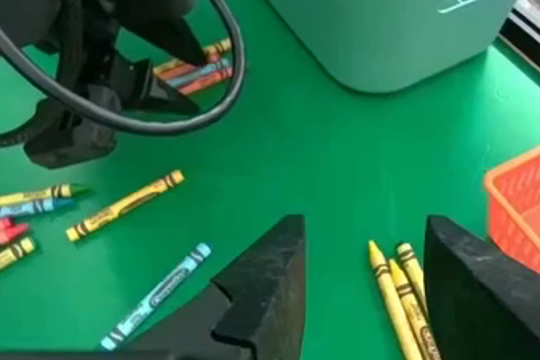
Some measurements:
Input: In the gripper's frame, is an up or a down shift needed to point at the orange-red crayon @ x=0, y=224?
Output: down
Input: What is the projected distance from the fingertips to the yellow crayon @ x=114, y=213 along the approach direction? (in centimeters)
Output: 20.0 centimeters
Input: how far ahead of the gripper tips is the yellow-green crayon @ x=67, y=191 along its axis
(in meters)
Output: 0.212 meters
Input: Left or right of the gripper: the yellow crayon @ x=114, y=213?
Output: left
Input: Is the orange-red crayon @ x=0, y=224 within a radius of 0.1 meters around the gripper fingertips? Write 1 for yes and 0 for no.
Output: 0
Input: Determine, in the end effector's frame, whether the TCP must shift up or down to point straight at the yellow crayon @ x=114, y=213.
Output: down
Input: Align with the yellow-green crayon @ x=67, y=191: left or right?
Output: left
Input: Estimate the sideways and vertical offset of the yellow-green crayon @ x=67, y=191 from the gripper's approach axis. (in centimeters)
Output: left 17.7 centimeters, down 8.4 centimeters
